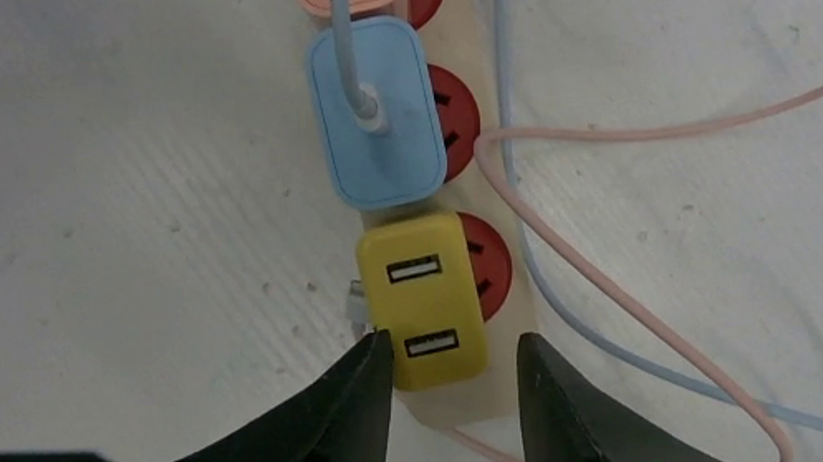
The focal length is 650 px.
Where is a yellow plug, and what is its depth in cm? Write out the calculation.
Location: (416, 269)
Opposite edges: (405, 220), (440, 383)
Size in pixels = sqrt((440 - 405)^2 + (383 - 220)^2) = 167 px
Physical size: about 3.9 cm
Depth = focal length * physical size / size in pixels = 650 * 3.9 / 167 = 15.2 cm
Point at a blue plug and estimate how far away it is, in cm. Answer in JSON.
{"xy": [393, 168], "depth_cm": 14.9}
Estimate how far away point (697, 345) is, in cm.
23.4
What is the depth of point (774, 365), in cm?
23.6
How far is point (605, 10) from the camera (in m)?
0.218
